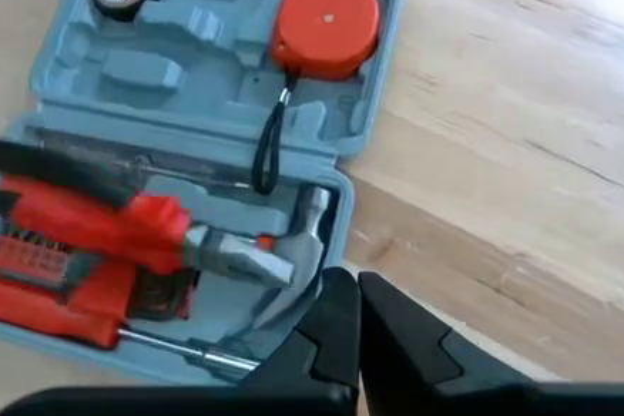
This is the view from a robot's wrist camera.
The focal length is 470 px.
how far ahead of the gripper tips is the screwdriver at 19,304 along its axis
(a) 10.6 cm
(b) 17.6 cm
(a)
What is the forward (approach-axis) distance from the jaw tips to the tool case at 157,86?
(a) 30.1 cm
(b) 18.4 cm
(b)
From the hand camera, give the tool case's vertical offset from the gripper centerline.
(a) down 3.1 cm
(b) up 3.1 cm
(b)
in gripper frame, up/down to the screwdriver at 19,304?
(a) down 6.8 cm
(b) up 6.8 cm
(a)
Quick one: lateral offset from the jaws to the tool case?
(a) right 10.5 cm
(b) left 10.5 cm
(b)
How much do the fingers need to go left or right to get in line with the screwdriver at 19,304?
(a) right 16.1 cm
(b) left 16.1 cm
(b)
